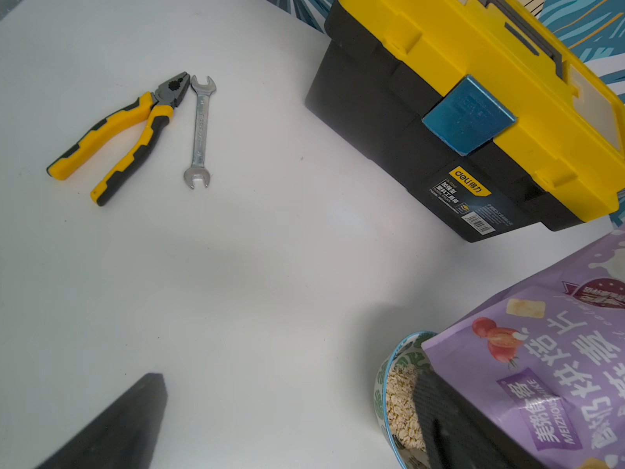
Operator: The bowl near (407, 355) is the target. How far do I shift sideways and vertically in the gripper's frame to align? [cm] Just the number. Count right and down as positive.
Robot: [+12.5, +14.3]
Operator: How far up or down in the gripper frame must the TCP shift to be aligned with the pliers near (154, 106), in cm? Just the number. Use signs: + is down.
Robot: -7.5
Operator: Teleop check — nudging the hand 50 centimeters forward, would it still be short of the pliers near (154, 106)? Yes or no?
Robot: No
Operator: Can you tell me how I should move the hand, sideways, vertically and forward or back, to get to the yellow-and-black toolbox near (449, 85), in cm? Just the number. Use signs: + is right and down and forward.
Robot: [+16.0, -9.3, +23.2]
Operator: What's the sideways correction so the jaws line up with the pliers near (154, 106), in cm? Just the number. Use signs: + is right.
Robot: -14.1
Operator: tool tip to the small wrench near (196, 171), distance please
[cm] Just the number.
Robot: 23.8
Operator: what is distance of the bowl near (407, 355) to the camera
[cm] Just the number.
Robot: 27.5
